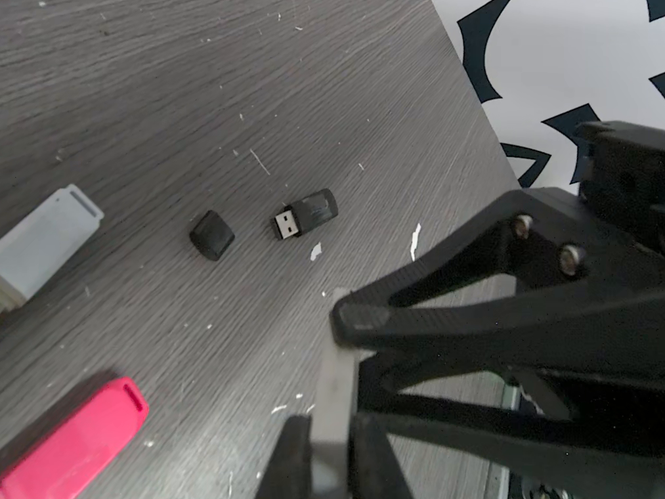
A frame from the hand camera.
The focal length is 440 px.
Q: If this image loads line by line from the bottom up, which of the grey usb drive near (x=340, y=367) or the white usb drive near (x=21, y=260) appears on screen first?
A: The grey usb drive
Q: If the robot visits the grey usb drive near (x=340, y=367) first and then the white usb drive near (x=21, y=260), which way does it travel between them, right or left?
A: Left
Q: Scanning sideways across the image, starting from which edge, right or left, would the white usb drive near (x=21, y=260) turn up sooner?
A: Left
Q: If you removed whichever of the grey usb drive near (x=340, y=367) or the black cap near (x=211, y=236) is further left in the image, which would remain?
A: The grey usb drive
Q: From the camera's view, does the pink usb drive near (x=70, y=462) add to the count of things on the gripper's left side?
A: Yes
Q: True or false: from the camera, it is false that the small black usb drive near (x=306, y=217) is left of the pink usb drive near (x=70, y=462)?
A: True
